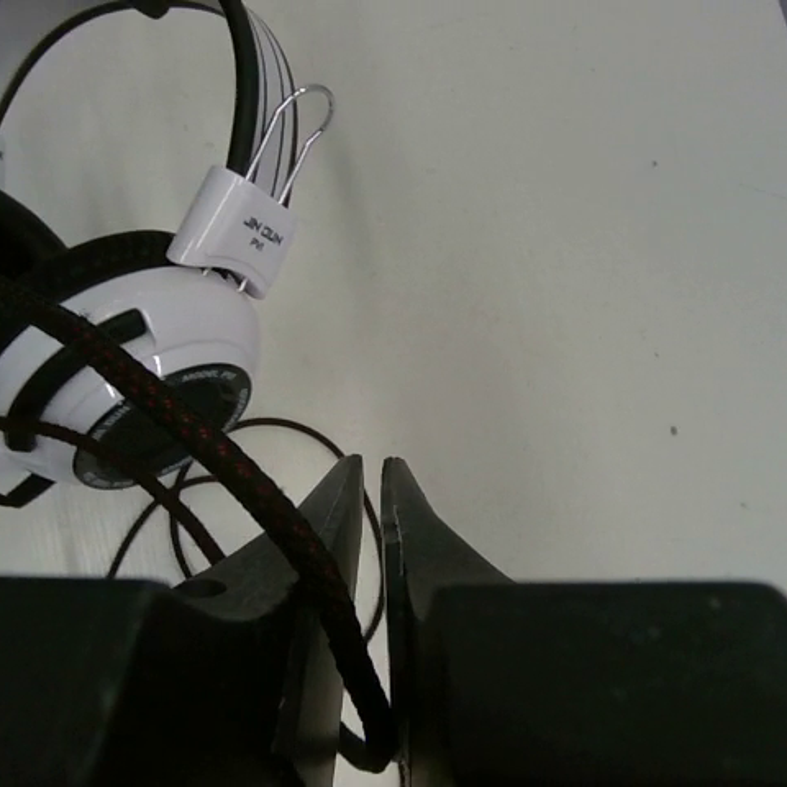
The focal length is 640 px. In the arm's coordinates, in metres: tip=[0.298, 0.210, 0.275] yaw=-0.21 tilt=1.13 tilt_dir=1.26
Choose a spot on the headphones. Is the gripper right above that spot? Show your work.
Headphones: pixel (171, 295)
Spot straight below the gripper: (301, 522)
Offset right in the picture ≈ -0.057 m
Offset up in the picture ≈ 0.060 m
Picture right, in the arm's axes = (cos(yaw), sin(yaw)) = (cos(-0.21), sin(-0.21)) = (0.978, -0.208)
Picture up, in the arm's axes = (-sin(yaw), cos(yaw)) = (0.208, 0.978)
Move = offset right · picture right + offset up · picture up = -0.057 · (0.978, -0.208) + 0.060 · (0.208, 0.978) = (-0.043, 0.071) m
Target = tip + move = (0.298, 0.210) + (-0.043, 0.071) = (0.255, 0.281) m
Length of the move = √((-0.043)² + 0.071²) = 0.083 m
Lined up (within 0.02 m)? 0.083 ≥ 0.02, so no
